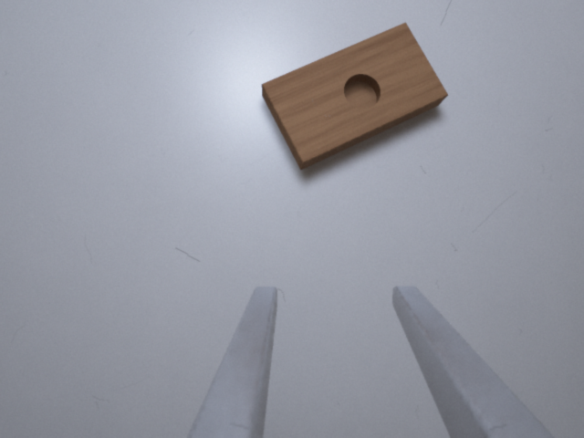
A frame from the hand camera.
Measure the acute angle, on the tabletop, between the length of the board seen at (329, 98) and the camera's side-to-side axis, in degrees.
27
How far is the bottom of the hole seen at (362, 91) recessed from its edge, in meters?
0.01
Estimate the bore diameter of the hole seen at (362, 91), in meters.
0.02
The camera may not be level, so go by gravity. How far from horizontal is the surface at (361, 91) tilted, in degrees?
0
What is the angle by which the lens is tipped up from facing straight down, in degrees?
10
